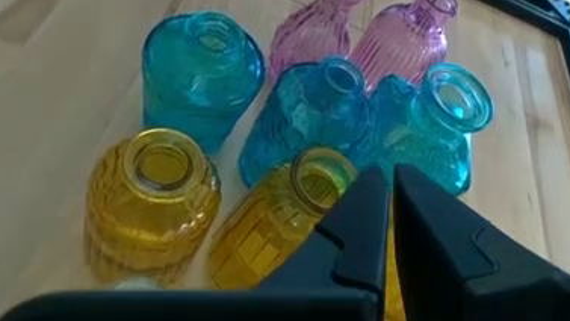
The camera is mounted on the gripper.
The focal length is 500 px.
**Question:** Tell me if the yellow vase at (153, 186) is wider than 81 millimetres. Return JSON.
**Answer:** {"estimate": false}

**Question:** Please estimate how far the pink vase at (310, 38) lies from the yellow vase at (153, 186). Report lengths in mm. Return JSON.
**Answer:** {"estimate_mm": 180}

**Question:** what is distance of the yellow vase at (153, 186) to the camera
Report lengths in mm. Return JSON.
**Answer:** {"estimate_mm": 212}

